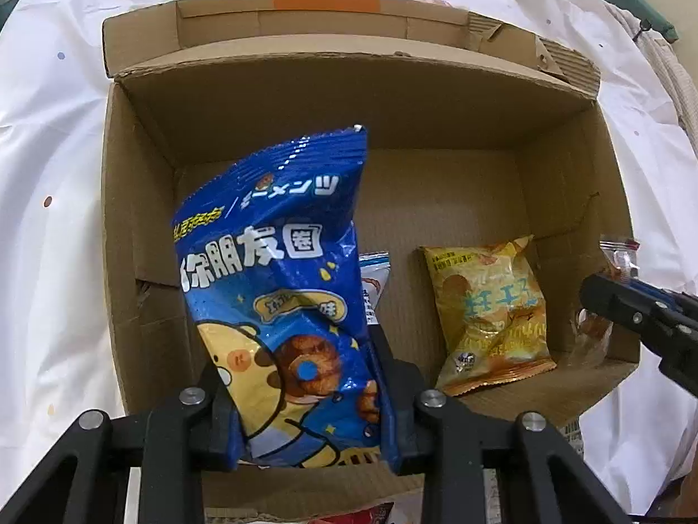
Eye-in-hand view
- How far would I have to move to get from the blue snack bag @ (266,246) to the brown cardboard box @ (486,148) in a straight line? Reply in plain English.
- roughly 23.6 cm
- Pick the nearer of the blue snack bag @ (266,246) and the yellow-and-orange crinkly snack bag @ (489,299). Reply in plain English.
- Looks like the blue snack bag.
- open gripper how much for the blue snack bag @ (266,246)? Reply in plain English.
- About 4.4 cm, judging by the image.
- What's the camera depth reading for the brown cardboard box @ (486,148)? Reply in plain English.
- 24.0 cm from the camera.
